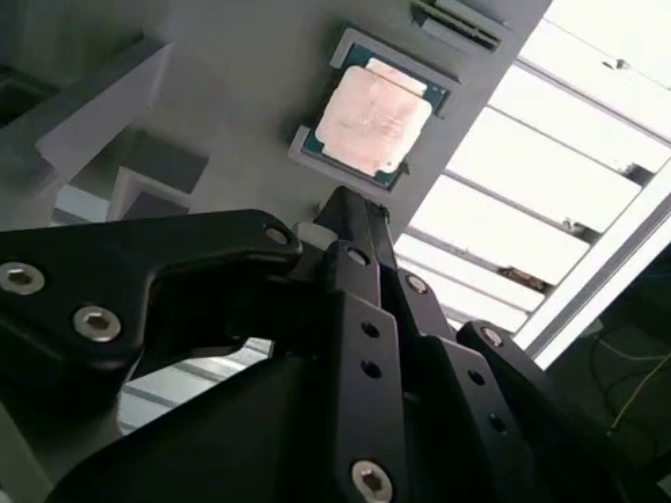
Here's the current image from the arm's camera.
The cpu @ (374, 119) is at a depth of 24.1cm.
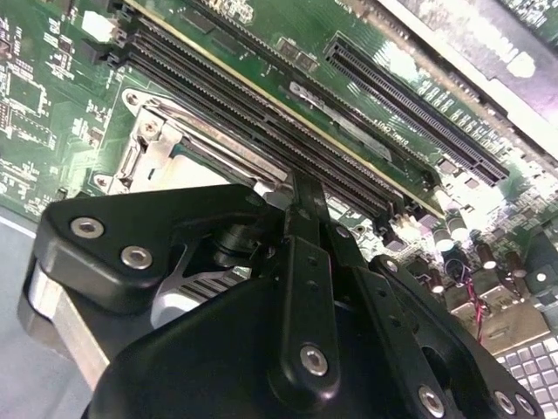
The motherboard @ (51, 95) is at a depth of 16.0cm.
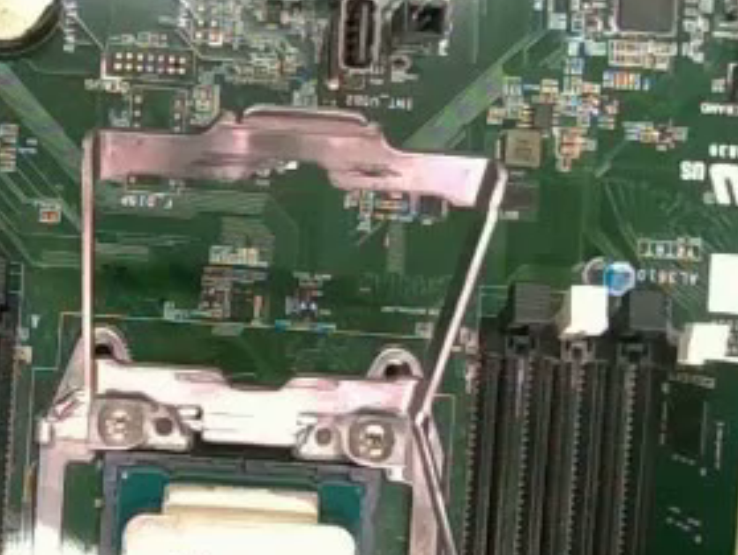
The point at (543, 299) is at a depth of 19.3cm.
